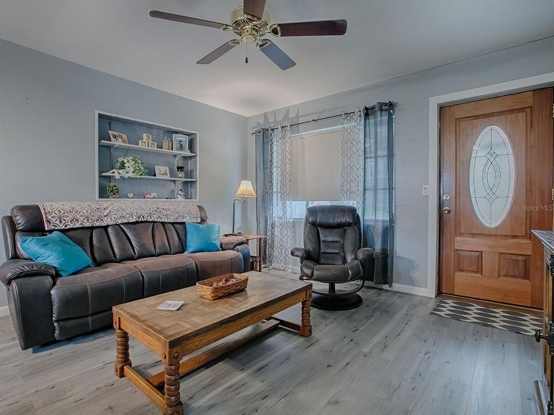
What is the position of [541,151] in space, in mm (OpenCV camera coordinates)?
(2552, -544, 2754)

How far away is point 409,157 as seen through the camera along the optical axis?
3391 mm

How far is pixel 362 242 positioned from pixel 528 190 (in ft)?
5.63

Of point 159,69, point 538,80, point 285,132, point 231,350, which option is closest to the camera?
point 231,350

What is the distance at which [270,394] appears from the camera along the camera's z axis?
62.4 inches

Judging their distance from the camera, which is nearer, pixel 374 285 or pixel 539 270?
pixel 539 270

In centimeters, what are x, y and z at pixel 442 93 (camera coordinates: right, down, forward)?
(185, -127, 317)

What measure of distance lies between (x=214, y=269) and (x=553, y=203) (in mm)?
3406

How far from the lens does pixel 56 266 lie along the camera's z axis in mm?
2293

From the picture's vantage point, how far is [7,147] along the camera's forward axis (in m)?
2.74

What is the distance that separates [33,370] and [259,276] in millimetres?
1621

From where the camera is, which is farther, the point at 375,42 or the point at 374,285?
the point at 374,285

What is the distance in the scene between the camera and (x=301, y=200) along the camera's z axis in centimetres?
441

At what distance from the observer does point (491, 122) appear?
9.89 feet

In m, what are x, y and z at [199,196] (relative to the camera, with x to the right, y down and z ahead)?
(-1.18, -0.16, 4.38)

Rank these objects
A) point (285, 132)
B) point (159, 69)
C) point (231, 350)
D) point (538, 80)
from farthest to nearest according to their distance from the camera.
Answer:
point (285, 132)
point (159, 69)
point (538, 80)
point (231, 350)

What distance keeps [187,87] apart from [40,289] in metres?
2.85

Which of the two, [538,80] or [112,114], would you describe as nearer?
[538,80]

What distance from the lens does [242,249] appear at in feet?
11.8

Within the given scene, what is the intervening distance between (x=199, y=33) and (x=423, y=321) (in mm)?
3296

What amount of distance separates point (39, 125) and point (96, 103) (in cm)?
63

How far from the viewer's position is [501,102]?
295 centimetres

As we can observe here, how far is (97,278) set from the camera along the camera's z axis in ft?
7.54
